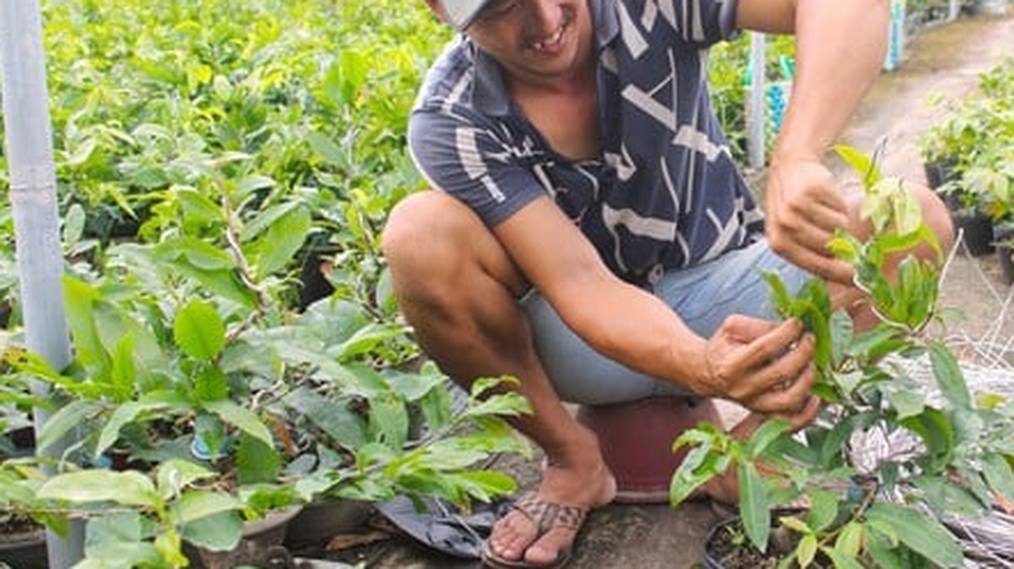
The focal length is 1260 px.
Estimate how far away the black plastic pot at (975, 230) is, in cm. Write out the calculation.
Endpoints: (973, 210), (974, 256)
Physical size ≈ 16.0 cm
Apparent size = √((974 − 973)² + (256 − 210)²) = 46 px
Distance = focal length × physical size / apparent size = 1260 × 16.0 / 46 = 438.3 cm
